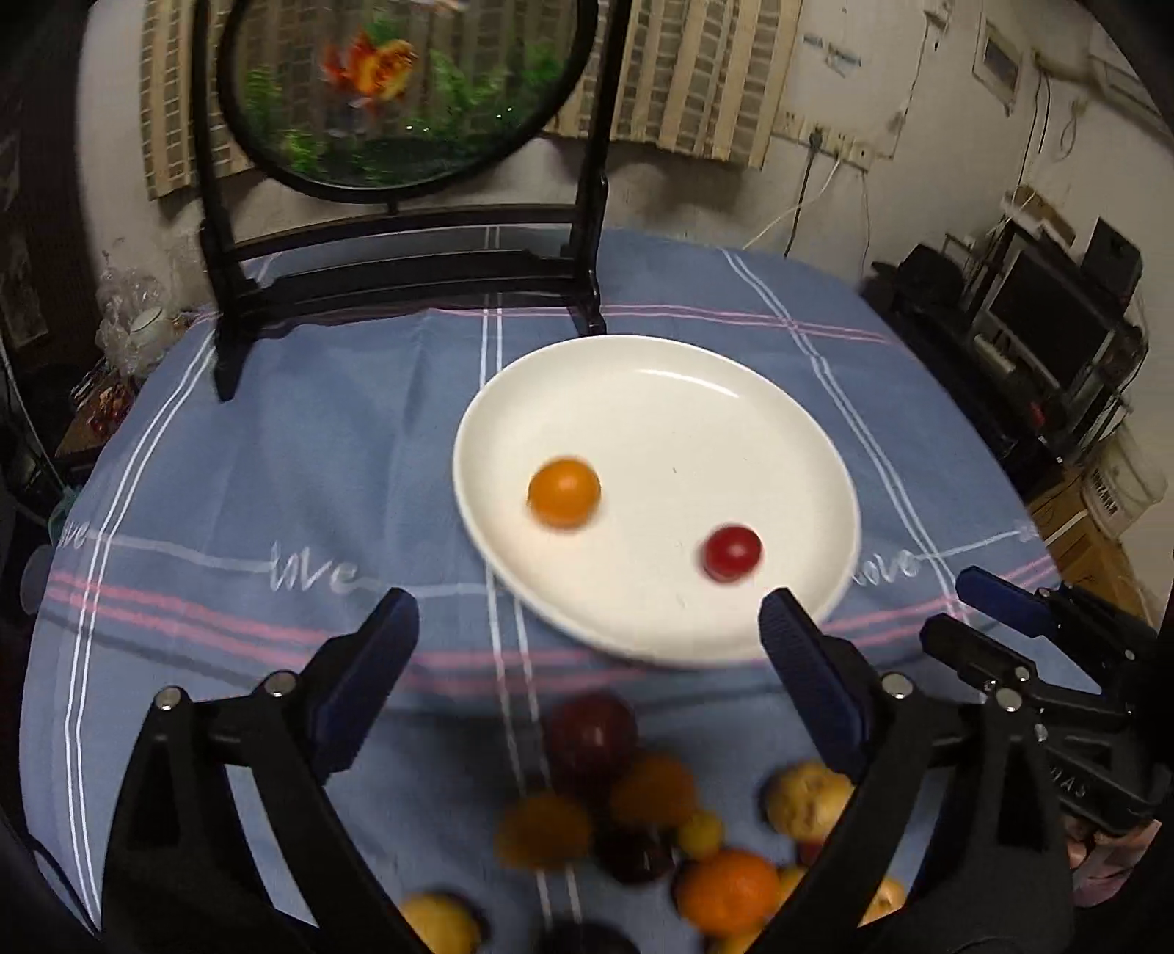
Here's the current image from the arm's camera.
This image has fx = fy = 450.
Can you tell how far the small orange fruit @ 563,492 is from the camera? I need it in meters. 0.236 meters.
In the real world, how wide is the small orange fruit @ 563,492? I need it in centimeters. 3.9 centimeters.
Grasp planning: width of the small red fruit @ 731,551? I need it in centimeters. 3.4 centimeters.
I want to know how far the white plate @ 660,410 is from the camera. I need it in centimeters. 33.0 centimeters.
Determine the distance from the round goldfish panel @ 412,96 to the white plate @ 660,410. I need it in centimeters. 31.7 centimeters.
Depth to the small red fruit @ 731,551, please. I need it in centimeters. 22.9 centimeters.
